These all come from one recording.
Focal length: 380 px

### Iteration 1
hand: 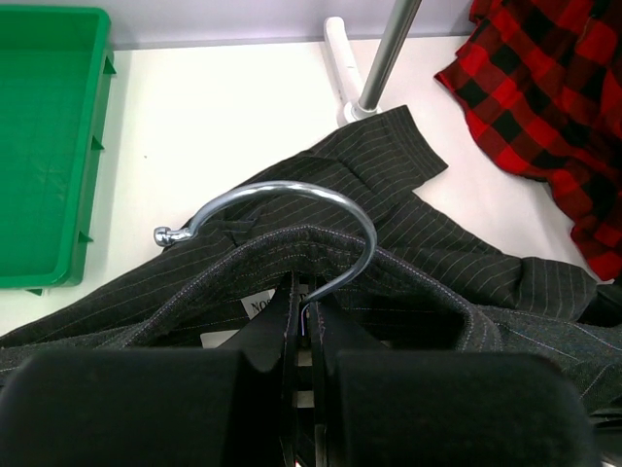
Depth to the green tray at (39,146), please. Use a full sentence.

From the look of it, the green tray at (39,146) is 47.1 cm from the camera.

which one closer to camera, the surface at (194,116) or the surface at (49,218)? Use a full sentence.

From the camera's viewpoint, the closer of the surface at (194,116) and the surface at (49,218) is the surface at (49,218).

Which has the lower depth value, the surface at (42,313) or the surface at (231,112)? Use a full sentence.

Out of the surface at (42,313) and the surface at (231,112), closest to the camera is the surface at (42,313).

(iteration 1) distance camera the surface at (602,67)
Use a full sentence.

From where the picture was taken, the surface at (602,67) is about 49.3 cm away.


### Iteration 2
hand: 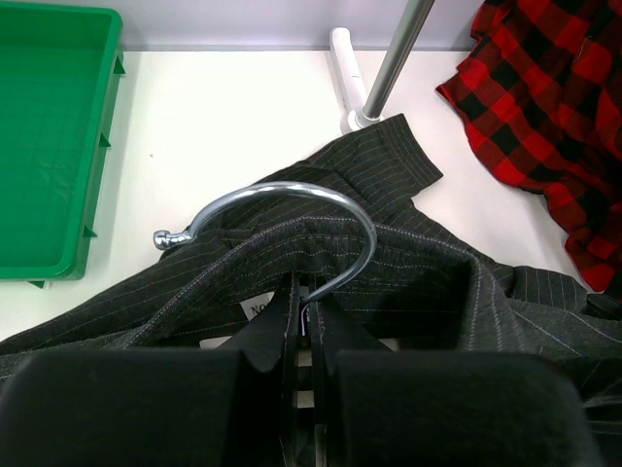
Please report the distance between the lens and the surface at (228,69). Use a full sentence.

The surface at (228,69) is at a depth of 56.5 cm.

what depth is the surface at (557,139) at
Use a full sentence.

The distance from the camera to the surface at (557,139) is 57.0 cm.

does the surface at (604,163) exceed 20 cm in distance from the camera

yep

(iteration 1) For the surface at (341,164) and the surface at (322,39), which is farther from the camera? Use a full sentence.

Of the surface at (341,164) and the surface at (322,39), the camera is farther from the surface at (322,39).

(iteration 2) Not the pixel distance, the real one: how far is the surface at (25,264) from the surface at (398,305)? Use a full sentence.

A string stretched from the surface at (25,264) to the surface at (398,305) would measure 44.5 cm.

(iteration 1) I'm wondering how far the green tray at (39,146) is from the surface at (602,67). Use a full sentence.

The estimated distance from the green tray at (39,146) to the surface at (602,67) is 73.3 cm.

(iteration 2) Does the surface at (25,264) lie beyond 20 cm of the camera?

yep

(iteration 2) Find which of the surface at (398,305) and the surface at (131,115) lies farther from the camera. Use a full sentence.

Comparing how far the surface at (398,305) and the surface at (131,115) are from the camera, the farther is the surface at (131,115).

